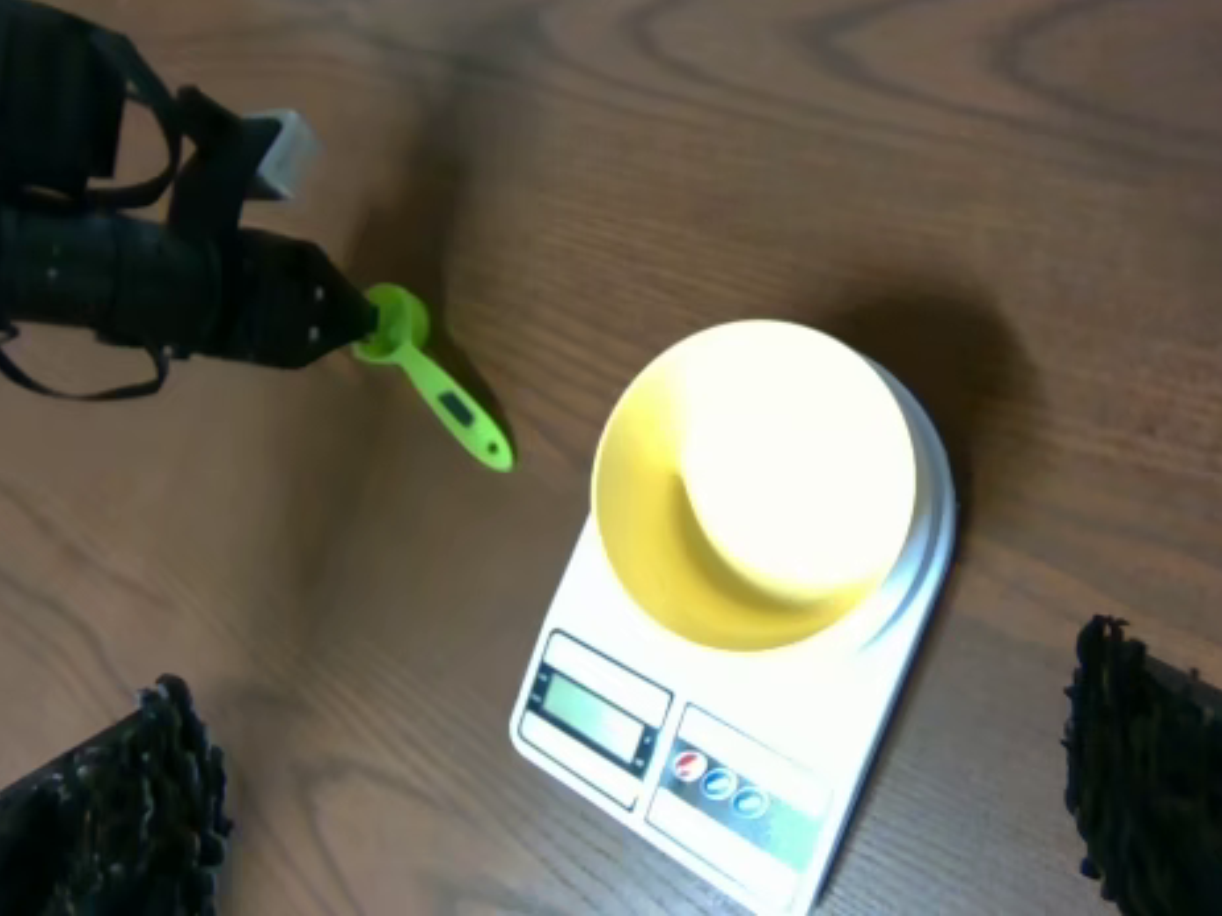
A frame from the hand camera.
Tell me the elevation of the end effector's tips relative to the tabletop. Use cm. 27.5
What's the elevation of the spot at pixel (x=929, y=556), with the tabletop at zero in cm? 2.7
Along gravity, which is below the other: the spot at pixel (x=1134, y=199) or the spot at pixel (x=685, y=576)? spot at pixel (x=1134, y=199)
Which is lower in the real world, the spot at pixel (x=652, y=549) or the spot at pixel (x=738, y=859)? spot at pixel (x=738, y=859)
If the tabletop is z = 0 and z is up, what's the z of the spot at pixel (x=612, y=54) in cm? 0.0
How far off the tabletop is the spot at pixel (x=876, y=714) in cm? 2.2
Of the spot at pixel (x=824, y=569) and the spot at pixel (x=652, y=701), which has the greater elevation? spot at pixel (x=824, y=569)
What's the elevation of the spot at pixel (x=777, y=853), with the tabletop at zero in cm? 1.7
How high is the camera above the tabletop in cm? 36.3
